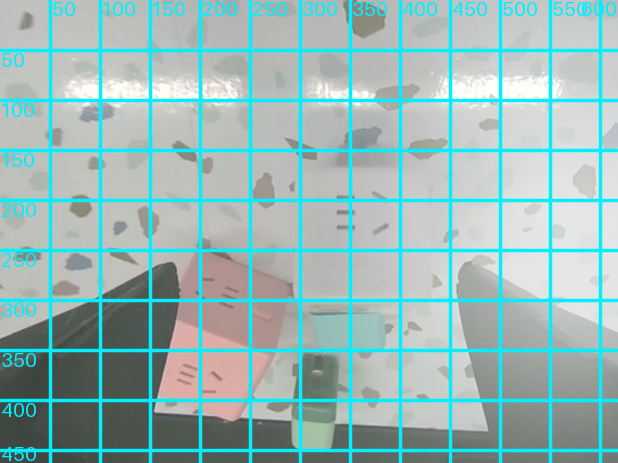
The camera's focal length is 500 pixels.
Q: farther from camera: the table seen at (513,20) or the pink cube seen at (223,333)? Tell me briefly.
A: Probably the pink cube.
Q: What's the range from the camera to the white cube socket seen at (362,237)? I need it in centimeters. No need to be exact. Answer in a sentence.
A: It's about 21 centimetres away.
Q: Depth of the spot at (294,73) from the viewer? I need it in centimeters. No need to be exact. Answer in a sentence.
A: It's about 23 centimetres away.
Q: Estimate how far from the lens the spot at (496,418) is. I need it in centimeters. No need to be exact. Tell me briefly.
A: Approximately 12 centimetres.
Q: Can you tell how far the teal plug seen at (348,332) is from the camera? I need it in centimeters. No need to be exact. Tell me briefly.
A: 28 centimetres, roughly.
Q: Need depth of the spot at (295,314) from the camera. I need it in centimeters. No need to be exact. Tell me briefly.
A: Roughly 31 centimetres from the viewpoint.
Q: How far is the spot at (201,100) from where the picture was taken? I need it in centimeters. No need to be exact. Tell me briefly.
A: Depth: 24 centimetres.
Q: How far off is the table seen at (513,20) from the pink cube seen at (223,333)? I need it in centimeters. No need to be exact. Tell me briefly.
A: Roughly 20 centimetres in a straight line.
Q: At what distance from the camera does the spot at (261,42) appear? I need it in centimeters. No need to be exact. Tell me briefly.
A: Roughly 22 centimetres from the viewpoint.
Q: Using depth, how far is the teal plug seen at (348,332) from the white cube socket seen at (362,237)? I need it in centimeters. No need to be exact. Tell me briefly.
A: Just about 8 centimetres.
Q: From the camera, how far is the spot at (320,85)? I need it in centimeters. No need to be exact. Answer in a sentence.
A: It's about 23 centimetres away.
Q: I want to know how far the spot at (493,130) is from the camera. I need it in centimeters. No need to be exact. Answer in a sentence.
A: Its depth is about 23 centimetres.
